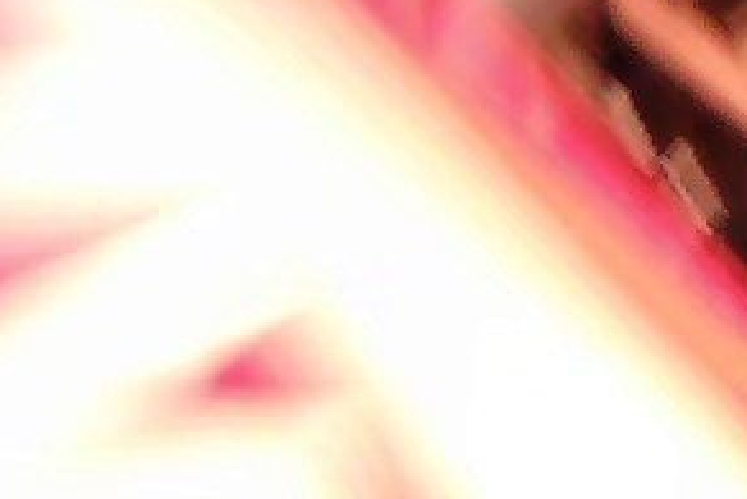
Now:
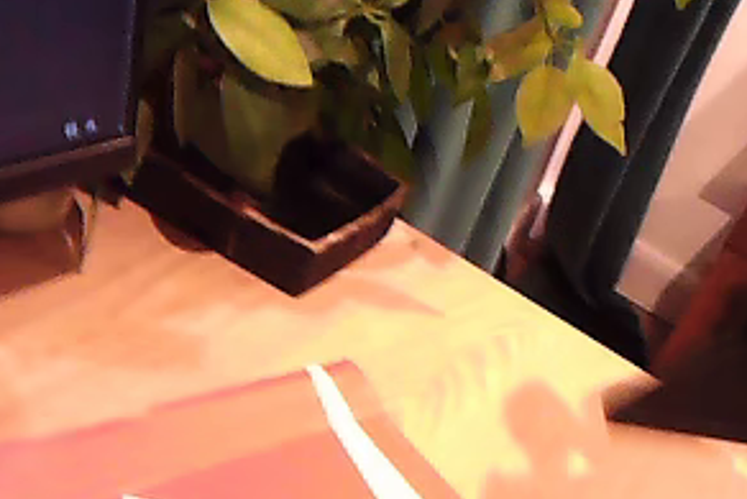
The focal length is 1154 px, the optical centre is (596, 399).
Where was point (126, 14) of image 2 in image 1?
out of view
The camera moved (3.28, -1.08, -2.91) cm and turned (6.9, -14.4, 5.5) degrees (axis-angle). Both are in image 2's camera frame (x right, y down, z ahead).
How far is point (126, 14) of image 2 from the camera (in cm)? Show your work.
Same point in image 1: out of view, so can't triangulate
Depth by eye ≈ 48.2 cm
